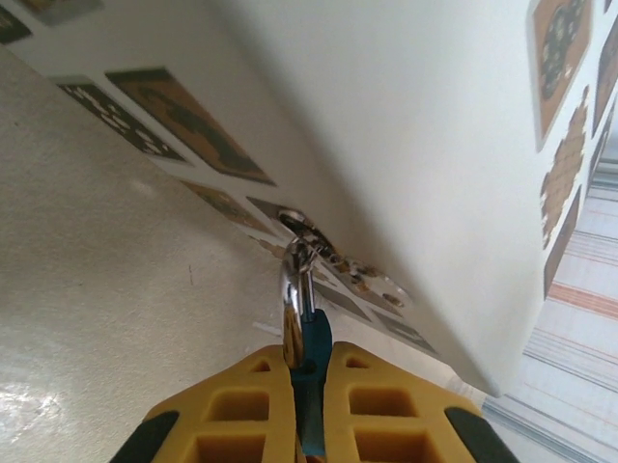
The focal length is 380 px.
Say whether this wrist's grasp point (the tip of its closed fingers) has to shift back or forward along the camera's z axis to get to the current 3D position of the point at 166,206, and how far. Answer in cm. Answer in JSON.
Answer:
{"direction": "forward", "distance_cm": 2.2}

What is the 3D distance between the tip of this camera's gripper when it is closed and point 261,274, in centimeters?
6.4

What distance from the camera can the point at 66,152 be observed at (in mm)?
92

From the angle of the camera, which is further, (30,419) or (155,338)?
(155,338)

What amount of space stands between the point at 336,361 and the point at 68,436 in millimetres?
88

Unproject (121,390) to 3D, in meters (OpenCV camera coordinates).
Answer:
(-0.059, 0.052, 0.120)

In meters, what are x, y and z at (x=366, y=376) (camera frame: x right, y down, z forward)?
(0.012, 0.029, 0.074)

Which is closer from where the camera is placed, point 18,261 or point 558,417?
point 18,261

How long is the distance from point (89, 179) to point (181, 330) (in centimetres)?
6.0

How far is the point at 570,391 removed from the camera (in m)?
0.56

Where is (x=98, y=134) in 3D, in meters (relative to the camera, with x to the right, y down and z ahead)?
(-0.054, -0.024, 0.096)

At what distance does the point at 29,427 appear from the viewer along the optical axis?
10.2 centimetres

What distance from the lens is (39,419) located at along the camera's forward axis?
0.339ft

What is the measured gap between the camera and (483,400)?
1.805 feet

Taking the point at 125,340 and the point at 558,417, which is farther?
the point at 558,417

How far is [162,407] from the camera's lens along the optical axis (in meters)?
0.07

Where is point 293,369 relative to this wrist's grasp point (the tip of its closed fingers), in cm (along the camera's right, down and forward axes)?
(-0.3, -0.4, -1.4)

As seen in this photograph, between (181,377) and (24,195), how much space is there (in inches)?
3.19

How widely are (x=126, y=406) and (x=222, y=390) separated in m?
0.07

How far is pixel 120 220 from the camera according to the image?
10.6 cm

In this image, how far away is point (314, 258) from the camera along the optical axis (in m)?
0.09

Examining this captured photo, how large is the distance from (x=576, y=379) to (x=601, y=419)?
54 mm

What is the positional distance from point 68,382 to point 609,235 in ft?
2.58

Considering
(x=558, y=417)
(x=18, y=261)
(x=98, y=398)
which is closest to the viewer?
(x=18, y=261)

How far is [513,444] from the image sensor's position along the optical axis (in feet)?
1.85

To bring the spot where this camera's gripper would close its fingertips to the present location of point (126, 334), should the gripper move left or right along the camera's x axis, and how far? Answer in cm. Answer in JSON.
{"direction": "left", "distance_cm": 5.6}

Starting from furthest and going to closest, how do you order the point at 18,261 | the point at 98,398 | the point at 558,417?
the point at 558,417 > the point at 98,398 > the point at 18,261
